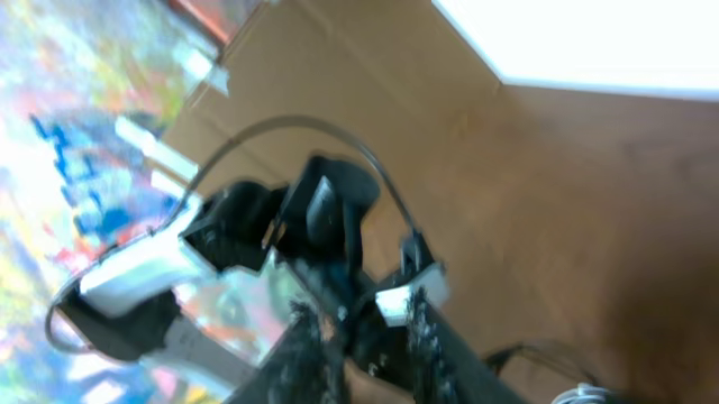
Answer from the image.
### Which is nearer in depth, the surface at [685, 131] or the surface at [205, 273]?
the surface at [205, 273]

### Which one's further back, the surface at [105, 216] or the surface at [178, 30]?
the surface at [105, 216]

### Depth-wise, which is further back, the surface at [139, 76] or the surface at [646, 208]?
the surface at [139, 76]

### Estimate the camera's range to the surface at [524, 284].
about 21.0in

